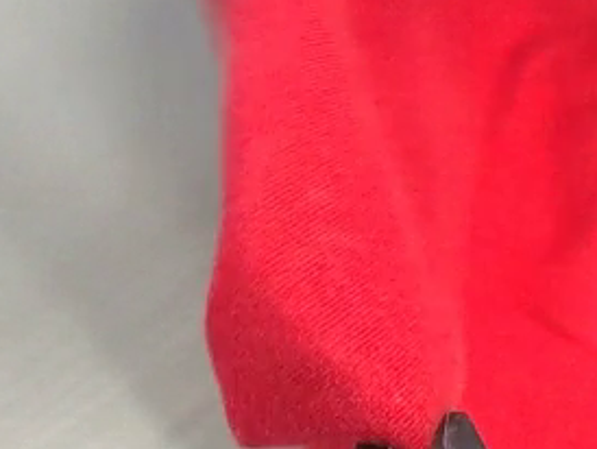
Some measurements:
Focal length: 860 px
Find the distance between point (129, 264) and the camera.
38.8 centimeters.
Estimate how far from the lens point (70, 447) is.
37.5 centimeters.
How far is point (90, 321) from where the picture was taken?
38.3 centimeters.
Estimate how far from the lens point (595, 323) is.
35.1 centimeters.
depth from camera for point (112, 262)
38.8 centimeters.
How far from the camera would you say point (303, 345) is?
14.0 centimeters.
